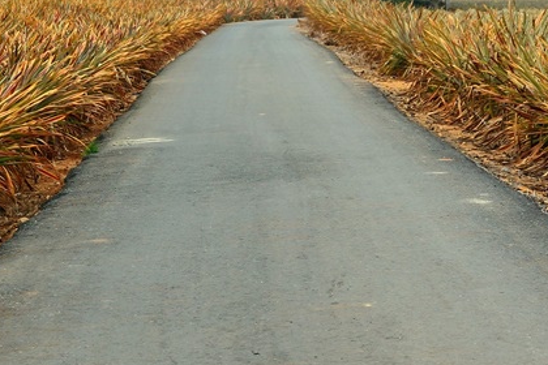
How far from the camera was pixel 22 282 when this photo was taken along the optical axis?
717cm

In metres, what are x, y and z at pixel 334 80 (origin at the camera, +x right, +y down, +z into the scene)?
(1.06, -1.79, 21.49)

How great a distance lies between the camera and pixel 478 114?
14371 millimetres

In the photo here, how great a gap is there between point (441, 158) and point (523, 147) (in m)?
0.82

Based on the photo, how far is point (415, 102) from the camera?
17186 millimetres

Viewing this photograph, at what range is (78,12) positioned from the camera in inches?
983

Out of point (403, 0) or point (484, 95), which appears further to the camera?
point (403, 0)

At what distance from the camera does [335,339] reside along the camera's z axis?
5.82 m

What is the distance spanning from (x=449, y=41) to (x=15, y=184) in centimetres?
834

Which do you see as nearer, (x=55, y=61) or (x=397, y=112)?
(x=55, y=61)

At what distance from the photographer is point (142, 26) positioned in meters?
24.7

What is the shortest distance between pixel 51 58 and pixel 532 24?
607 centimetres

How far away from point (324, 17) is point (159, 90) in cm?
1871

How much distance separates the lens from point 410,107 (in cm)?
1686

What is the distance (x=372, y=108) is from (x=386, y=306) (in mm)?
10378

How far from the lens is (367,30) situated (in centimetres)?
2598

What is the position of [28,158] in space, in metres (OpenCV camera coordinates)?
(-2.06, -0.21, 10.37)

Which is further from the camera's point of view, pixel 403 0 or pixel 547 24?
pixel 403 0

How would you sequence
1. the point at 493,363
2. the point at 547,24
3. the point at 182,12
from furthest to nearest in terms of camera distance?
the point at 182,12, the point at 547,24, the point at 493,363

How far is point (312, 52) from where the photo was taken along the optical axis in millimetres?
29634

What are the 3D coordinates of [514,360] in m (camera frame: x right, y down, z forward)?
(1.06, 0.79, 5.48)

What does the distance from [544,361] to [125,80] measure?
1412 centimetres

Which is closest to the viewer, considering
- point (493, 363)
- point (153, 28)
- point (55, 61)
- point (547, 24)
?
point (493, 363)
